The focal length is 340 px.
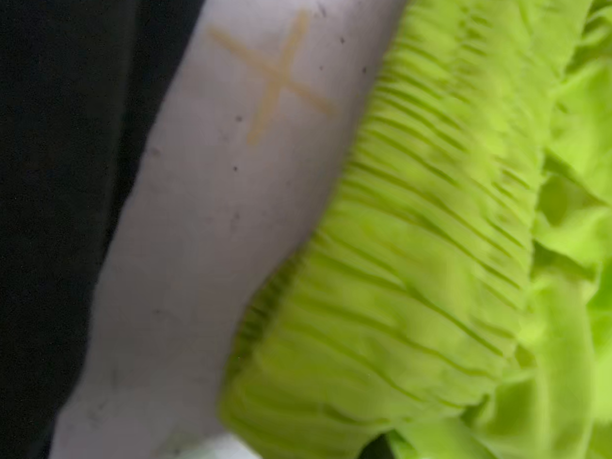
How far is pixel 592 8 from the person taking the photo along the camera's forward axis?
0.096 metres

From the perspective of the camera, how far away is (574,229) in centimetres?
9.9

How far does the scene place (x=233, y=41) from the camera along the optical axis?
73 mm

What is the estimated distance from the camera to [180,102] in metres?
0.072

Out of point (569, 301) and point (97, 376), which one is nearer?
point (97, 376)

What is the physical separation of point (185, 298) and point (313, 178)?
0.041m

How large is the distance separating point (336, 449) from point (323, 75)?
0.079m

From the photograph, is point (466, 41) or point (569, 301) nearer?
point (466, 41)

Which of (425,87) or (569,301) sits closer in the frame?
(425,87)

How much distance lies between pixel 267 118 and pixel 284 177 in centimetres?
1.4

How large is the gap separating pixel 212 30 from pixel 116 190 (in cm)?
3.6

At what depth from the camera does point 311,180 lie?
0.088m

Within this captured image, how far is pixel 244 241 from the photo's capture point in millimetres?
84

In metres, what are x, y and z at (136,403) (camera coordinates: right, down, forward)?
(-0.038, 0.037, 0.083)

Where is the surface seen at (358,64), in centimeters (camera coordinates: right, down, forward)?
(1.4, -4.0, 8.5)

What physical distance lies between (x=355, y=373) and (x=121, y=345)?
5.1cm

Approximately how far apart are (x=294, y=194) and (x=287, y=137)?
0.044 ft

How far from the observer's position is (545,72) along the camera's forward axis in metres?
0.082

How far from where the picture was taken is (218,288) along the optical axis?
0.085 m

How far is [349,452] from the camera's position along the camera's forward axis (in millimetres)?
71

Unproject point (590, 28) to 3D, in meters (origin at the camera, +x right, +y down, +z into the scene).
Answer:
(0.090, -0.059, 0.096)
